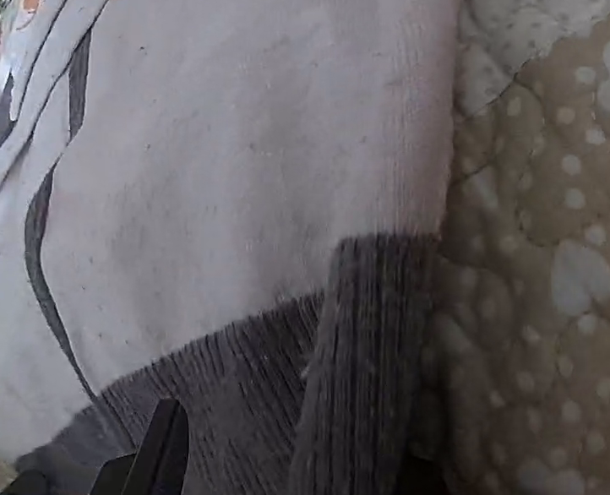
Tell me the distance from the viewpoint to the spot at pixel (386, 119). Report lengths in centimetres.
Its depth is about 10.1 centimeters.

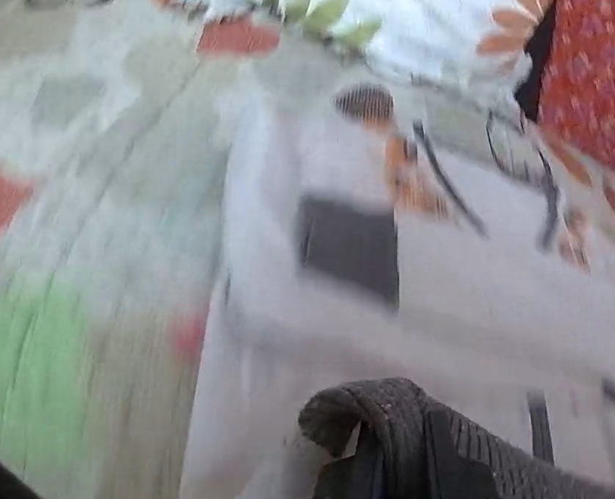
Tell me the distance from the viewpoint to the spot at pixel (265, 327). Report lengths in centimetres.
Its depth is about 26.1 centimeters.

